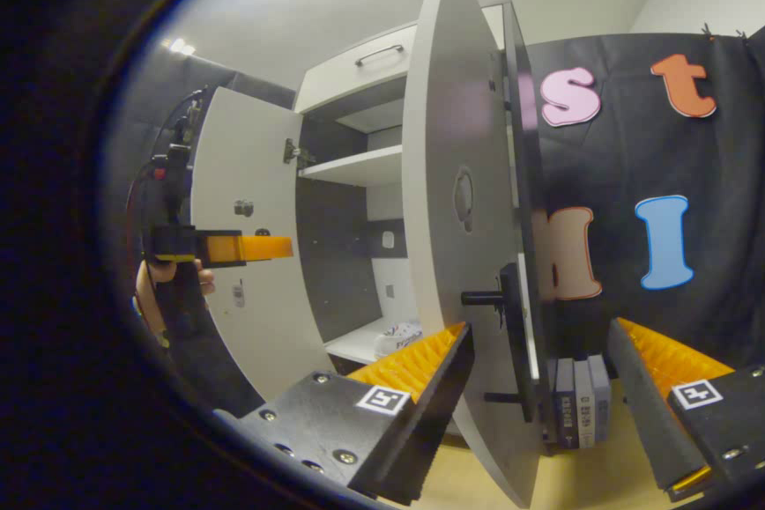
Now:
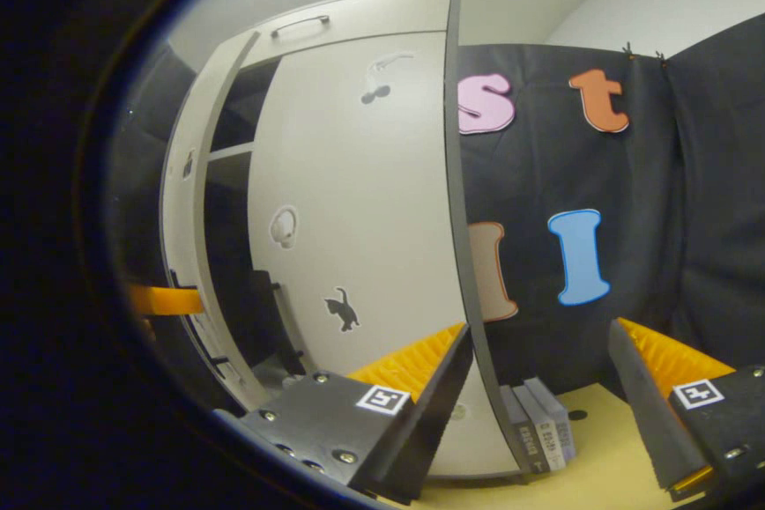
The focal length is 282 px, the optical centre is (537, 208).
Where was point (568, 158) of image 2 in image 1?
[656, 144]
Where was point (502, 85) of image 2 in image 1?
[586, 78]
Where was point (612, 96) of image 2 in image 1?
[696, 80]
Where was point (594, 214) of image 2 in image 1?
[681, 200]
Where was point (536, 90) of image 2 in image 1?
[619, 79]
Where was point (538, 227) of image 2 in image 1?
[625, 212]
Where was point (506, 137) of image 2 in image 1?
[594, 127]
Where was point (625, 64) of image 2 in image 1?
[706, 46]
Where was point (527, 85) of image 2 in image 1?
[610, 75]
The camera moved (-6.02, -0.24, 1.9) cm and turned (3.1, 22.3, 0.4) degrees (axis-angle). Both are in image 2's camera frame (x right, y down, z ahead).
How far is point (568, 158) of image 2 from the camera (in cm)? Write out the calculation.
Same point in image 1: (656, 144)
Lens distortion: too large to triangulate
Depth ≈ 82.1 cm
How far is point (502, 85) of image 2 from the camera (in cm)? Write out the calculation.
Same point in image 1: (586, 78)
Lens distortion: too large to triangulate
Depth ≈ 82.1 cm
